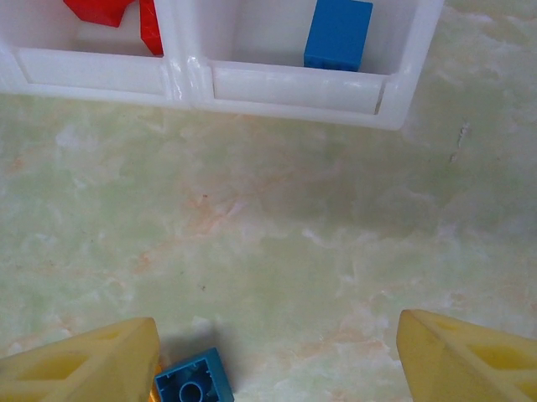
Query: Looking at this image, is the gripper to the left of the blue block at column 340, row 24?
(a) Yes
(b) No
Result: (a) Yes
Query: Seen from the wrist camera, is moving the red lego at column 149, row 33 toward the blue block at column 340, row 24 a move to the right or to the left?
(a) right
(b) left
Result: (a) right
